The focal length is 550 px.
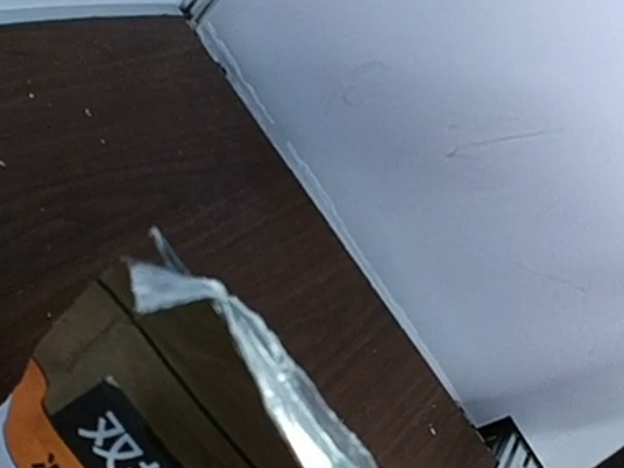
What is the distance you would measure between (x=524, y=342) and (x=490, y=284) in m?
0.085

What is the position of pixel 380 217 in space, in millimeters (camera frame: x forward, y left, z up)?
(685, -85, 21)

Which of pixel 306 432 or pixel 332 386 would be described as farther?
pixel 332 386

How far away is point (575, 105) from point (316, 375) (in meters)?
0.383

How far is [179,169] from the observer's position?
1.767 feet

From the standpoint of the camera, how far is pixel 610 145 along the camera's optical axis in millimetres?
517

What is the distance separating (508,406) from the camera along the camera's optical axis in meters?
0.669

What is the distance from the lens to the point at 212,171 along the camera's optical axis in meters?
0.570

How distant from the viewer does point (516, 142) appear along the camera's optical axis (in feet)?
1.871

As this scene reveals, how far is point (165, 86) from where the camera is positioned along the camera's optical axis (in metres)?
0.588

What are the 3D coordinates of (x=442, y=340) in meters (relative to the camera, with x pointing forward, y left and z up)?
(0.690, -0.168, -0.138)

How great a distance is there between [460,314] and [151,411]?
0.608m

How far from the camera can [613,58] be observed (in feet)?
1.602

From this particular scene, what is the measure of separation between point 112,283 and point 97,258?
1.161ft

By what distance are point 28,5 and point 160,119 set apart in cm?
20.0

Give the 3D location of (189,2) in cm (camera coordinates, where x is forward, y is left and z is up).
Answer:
(70.6, 17.2, 31.7)

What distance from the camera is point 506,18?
535mm

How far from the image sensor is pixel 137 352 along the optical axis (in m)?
0.100

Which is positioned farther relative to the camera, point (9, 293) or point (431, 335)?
point (431, 335)

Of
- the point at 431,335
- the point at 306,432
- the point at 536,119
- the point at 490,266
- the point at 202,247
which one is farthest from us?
the point at 431,335

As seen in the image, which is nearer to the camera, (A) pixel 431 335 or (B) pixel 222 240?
(B) pixel 222 240

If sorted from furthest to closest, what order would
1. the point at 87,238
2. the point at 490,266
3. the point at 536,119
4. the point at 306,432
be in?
the point at 490,266 → the point at 536,119 → the point at 87,238 → the point at 306,432

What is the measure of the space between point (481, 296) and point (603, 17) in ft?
1.161
